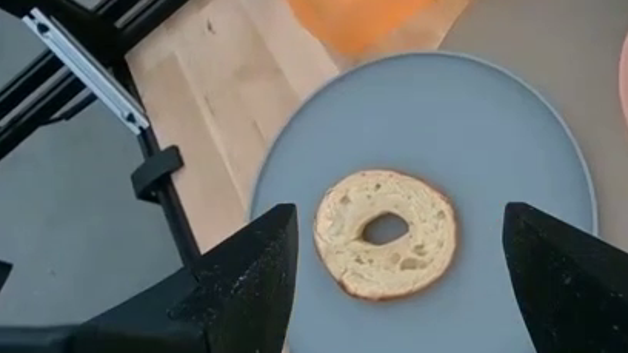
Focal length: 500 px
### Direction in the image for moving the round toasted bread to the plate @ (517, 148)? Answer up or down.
Up

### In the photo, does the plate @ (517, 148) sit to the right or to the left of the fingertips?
Right

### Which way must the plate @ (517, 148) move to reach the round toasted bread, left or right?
Left

